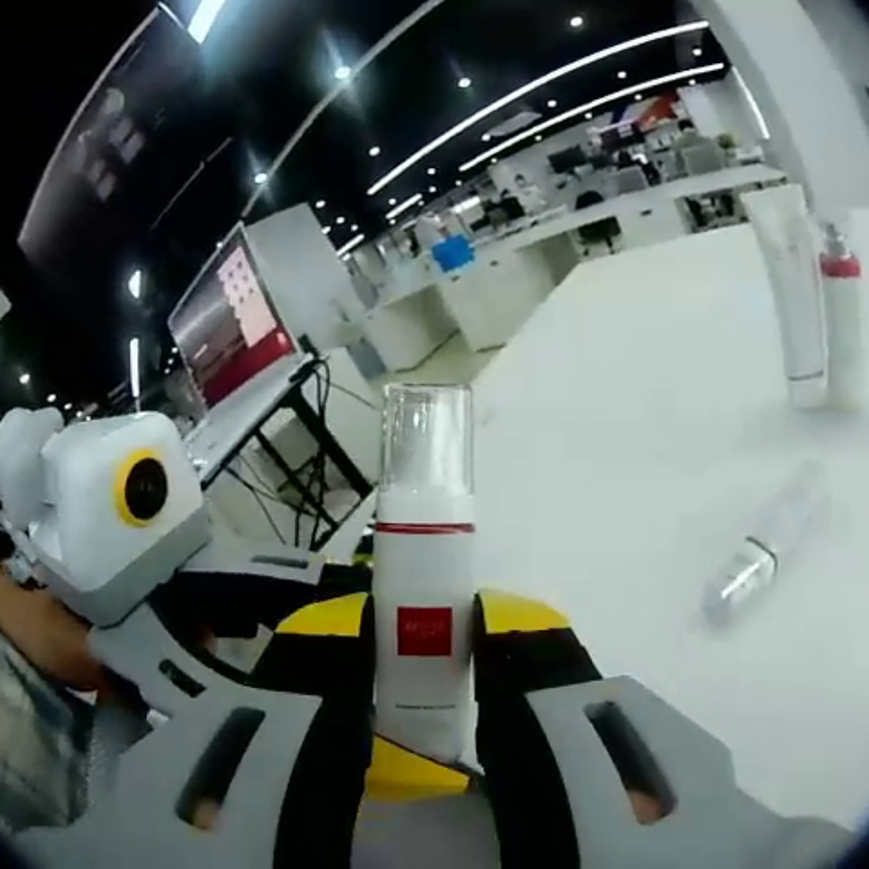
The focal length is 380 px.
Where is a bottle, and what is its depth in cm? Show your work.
Position in the image: (424, 533)
Opposite edges: (375, 573), (473, 573)
Span in the image = 473 - 375 = 98 px
Real span: about 2.7 cm
Distance from the camera = focal length * real span / span in the image = 380 * 2.7 / 98 = 10.5 cm
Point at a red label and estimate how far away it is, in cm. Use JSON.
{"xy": [424, 625], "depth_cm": 9.7}
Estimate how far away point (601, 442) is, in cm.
34.5
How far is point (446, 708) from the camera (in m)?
0.093
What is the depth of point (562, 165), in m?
4.313
